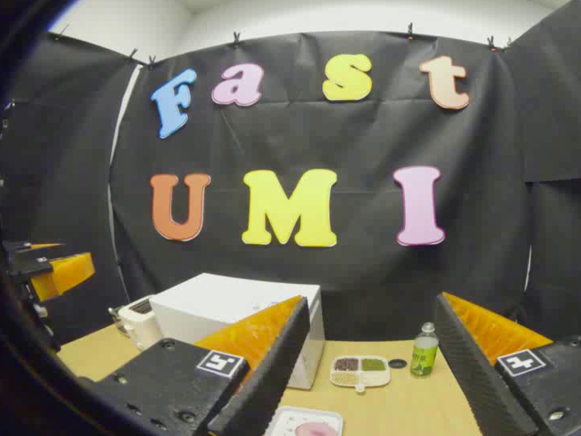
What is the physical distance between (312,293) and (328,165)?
518mm

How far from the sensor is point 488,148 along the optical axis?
28.21 inches

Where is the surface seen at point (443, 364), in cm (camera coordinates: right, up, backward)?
(39.1, -50.2, -52.7)

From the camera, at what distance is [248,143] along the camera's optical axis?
957 mm

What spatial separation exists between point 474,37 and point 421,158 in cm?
85.1

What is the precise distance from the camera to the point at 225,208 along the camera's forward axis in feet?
3.248

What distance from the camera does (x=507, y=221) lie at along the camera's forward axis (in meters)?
0.694

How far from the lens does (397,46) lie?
2.664ft

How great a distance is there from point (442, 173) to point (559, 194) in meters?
0.454

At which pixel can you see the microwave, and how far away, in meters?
(224,306), 0.613 meters

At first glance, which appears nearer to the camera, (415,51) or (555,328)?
(555,328)

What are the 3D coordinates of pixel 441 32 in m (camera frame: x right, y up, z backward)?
(0.633, 1.015, -0.742)

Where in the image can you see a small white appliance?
(137, 322)

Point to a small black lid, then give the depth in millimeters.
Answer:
(397, 362), 591 millimeters

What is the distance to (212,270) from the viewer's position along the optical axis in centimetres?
102.1

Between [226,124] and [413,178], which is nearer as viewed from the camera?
[413,178]

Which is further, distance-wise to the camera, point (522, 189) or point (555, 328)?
point (522, 189)

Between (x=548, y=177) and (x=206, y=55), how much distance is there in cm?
158.9

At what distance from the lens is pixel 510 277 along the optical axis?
687 mm

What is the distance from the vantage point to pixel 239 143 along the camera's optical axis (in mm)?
960
